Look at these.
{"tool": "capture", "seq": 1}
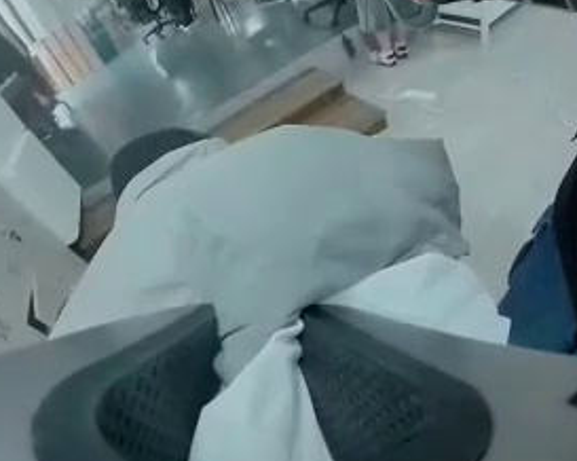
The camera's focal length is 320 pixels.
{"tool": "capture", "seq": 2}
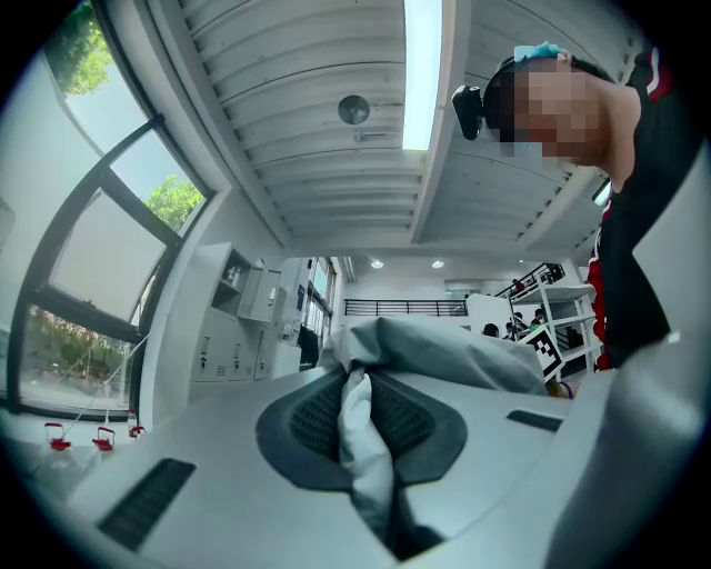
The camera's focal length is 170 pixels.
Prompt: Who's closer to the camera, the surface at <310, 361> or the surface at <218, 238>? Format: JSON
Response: {"value": "surface at <218, 238>"}

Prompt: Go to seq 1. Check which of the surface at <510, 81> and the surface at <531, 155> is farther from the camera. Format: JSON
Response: {"value": "surface at <510, 81>"}

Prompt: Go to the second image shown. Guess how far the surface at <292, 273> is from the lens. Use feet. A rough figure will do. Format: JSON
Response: {"value_ft": 10}

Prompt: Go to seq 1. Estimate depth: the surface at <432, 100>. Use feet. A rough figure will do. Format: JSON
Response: {"value_ft": 7}

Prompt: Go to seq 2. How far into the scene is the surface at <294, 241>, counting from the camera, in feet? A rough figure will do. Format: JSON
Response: {"value_ft": 9}

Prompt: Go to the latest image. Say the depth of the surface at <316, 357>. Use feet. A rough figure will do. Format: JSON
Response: {"value_ft": 11}

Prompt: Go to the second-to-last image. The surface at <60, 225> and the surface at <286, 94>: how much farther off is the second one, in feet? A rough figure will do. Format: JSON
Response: {"value_ft": 3}

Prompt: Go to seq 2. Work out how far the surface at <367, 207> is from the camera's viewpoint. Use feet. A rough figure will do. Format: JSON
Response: {"value_ft": 7}

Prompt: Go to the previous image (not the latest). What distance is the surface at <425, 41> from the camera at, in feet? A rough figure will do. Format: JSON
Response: {"value_ft": 8}

